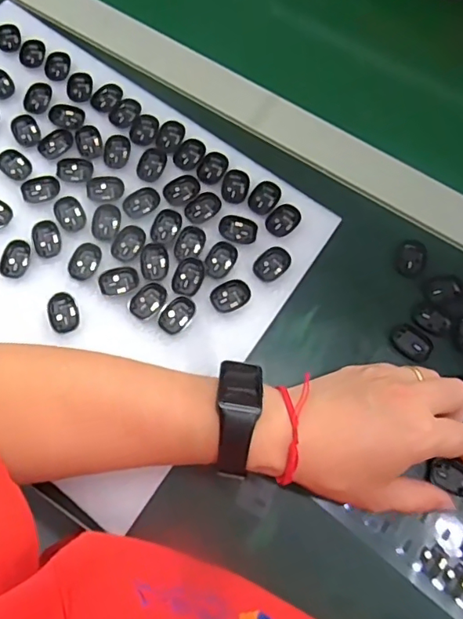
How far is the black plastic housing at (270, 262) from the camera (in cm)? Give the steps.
Edges: (258, 278), (286, 250)
Physical span ≈ 2.8 cm
Apparent span = sqrt((286 - 258)^2 + (278 - 250)^2) = 40 px
Focal length ≈ 510 px
Distance from the camera = focal length * physical span / apparent span = 510 * 2.8 / 40 = 35.7 cm
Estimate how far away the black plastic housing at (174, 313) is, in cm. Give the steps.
Edges: (191, 300), (162, 330)
Physical span ≈ 2.8 cm
Apparent span = sqrt((191 - 162)^2 + (330 - 300)^2) = 42 px
Distance from the camera = focal length * physical span / apparent span = 510 * 2.8 / 42 = 34.0 cm
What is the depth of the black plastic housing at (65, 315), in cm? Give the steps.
Edges: (63, 292), (63, 334)
Physical span ≈ 2.8 cm
Apparent span = 334 - 292 = 42 px
Distance from the camera = focal length * physical span / apparent span = 510 * 2.8 / 42 = 34.0 cm
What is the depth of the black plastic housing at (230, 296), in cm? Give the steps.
Edges: (212, 305), (248, 287)
Physical span ≈ 2.8 cm
Apparent span = sqrt((248 - 212)^2 + (305 - 287)^2) = 40 px
Distance from the camera = focal length * physical span / apparent span = 510 * 2.8 / 40 = 35.7 cm
